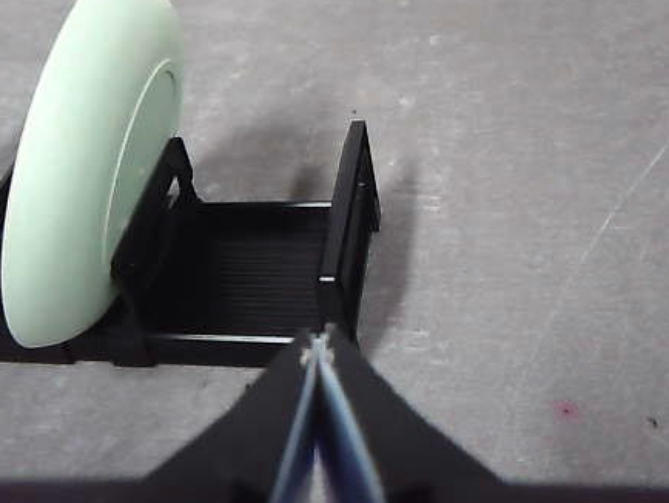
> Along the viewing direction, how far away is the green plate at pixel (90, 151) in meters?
About 0.276m.
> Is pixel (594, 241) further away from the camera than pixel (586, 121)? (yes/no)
No.
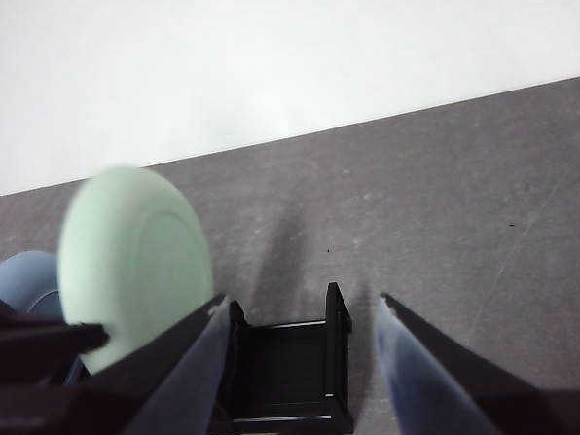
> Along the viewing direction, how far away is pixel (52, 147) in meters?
About 0.876m.
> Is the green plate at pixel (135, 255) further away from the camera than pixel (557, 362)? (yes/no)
No.
